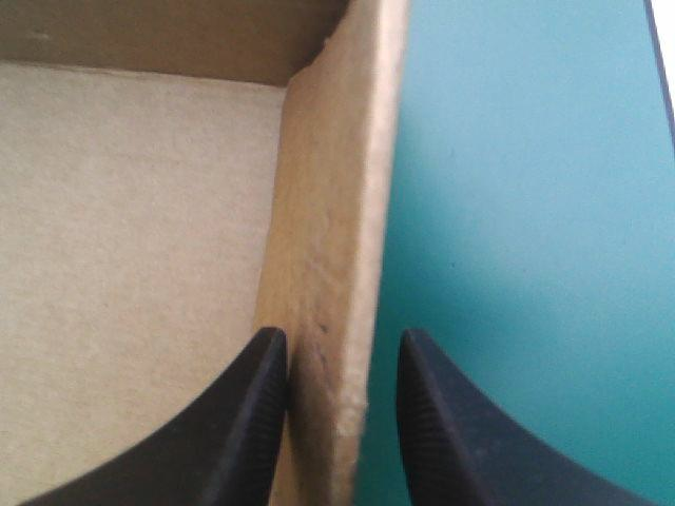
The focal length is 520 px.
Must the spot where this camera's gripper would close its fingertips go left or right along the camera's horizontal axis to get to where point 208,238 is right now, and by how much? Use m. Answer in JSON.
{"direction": "left", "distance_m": 0.047}

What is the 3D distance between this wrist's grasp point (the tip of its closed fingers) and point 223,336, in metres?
0.08

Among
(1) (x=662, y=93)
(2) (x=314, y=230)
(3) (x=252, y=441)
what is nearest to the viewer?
(3) (x=252, y=441)

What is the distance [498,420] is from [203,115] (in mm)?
143

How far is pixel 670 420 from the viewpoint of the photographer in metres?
0.18

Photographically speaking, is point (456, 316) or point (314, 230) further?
point (456, 316)

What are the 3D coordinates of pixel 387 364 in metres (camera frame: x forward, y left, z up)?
(0.188, -0.018, -0.049)

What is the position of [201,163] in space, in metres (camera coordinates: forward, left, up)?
(0.185, 0.048, 0.023)

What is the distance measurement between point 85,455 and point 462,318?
0.14 m

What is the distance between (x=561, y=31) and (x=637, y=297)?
93mm

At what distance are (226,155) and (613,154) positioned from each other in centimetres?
13.2

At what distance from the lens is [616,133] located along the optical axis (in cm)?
17.5

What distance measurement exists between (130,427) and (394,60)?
0.16 m

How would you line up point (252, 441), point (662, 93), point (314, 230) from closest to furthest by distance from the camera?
1. point (252, 441)
2. point (314, 230)
3. point (662, 93)

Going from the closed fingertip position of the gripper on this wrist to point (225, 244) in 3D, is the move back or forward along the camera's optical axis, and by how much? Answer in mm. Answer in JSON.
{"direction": "forward", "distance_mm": 64}

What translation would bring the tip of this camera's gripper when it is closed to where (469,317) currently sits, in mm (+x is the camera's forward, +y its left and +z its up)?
(61, -46, 1)

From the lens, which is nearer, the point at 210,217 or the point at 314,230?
the point at 314,230

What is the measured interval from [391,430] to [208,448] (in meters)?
0.13

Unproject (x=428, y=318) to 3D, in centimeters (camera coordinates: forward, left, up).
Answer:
(18.6, -3.3, -3.2)

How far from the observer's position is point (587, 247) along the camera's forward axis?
17.7 cm

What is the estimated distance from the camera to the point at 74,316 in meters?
0.19

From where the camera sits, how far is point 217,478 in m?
0.06

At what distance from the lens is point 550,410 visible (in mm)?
181

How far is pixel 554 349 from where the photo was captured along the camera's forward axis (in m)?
0.18

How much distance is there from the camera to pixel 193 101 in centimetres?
18.4

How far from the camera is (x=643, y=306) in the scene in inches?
6.91
